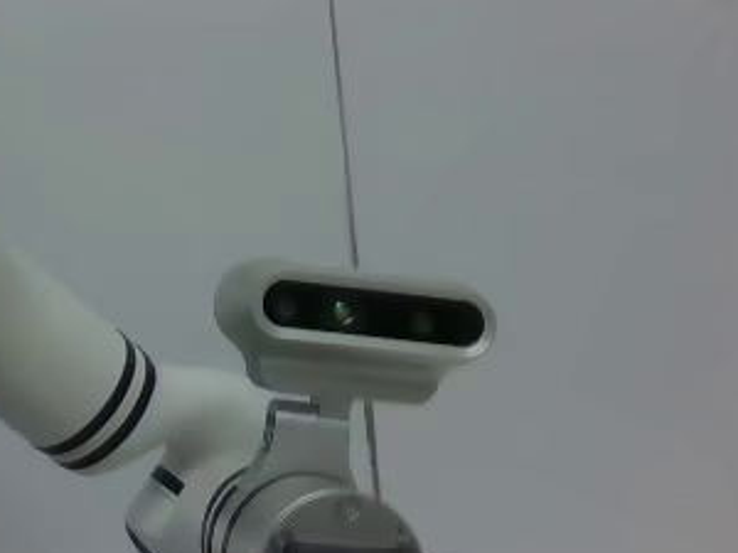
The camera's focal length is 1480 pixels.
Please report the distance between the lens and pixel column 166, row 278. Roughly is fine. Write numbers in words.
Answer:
ninety centimetres
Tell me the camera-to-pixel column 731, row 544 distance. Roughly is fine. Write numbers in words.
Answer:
ninety-three centimetres
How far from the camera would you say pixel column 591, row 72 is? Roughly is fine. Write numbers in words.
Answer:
ninety-two centimetres
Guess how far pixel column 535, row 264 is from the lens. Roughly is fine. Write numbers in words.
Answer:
ninety-two centimetres
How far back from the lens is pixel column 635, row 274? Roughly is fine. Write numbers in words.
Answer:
ninety-two centimetres
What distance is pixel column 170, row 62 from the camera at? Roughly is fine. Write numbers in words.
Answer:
ninety centimetres
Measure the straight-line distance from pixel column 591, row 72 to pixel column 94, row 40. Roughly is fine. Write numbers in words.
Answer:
thirty centimetres
